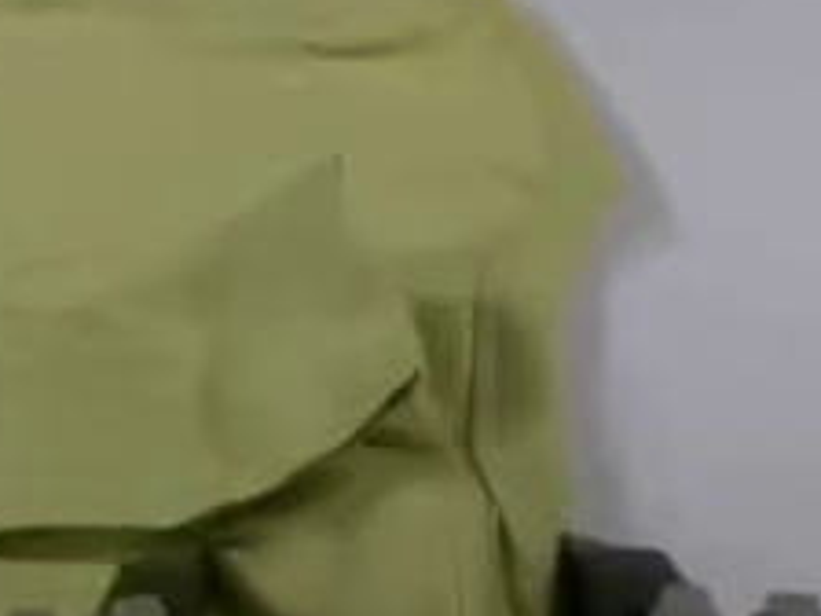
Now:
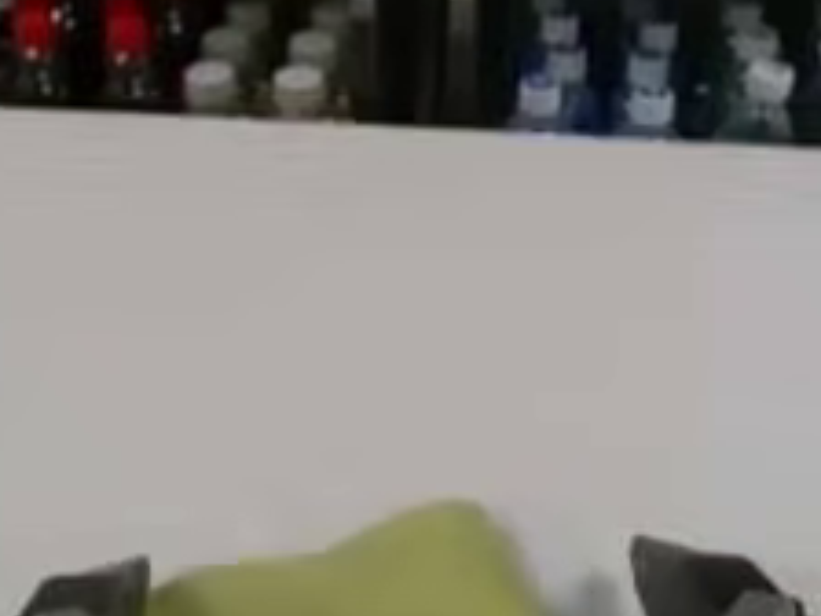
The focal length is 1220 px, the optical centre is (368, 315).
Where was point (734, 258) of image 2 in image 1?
out of view
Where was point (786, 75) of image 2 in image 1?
out of view
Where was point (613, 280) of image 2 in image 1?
out of view
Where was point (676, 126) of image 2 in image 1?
out of view
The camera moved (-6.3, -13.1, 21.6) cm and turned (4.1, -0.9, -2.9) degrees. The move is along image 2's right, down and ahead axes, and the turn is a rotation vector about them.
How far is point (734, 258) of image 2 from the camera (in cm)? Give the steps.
In image 1: out of view, so can't triangulate
Estimated depth ~ 31.8 cm
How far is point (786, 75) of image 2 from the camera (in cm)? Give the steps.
In image 1: out of view, so can't triangulate
Estimated depth ~ 87.1 cm
